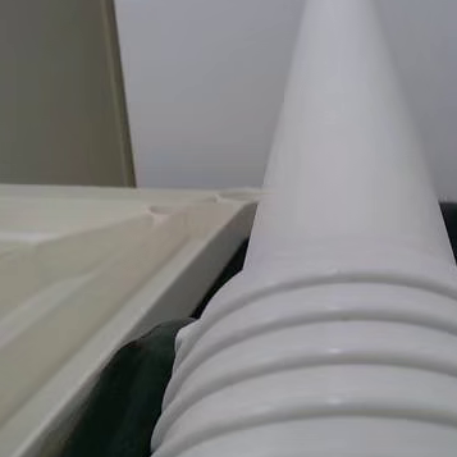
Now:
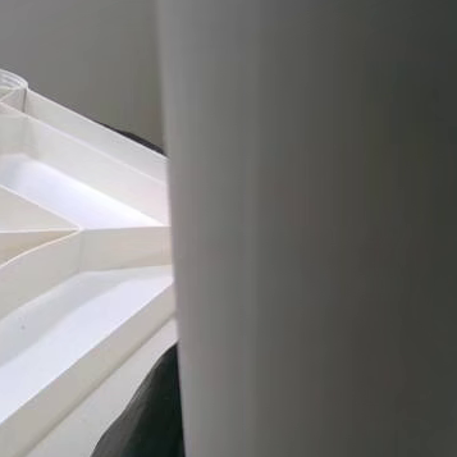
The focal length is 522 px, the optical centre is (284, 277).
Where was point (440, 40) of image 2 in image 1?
out of view
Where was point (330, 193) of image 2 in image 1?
out of view
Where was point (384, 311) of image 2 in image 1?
out of view
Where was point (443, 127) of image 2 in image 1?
out of view
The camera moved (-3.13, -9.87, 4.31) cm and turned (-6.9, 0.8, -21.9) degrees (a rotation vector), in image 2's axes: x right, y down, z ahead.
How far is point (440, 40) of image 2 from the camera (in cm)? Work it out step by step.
Same point in image 1: out of view, so can't triangulate
Depth ~ 3.9 cm
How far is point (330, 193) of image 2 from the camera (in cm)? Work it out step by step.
Same point in image 1: out of view, so can't triangulate
Depth ~ 4.5 cm
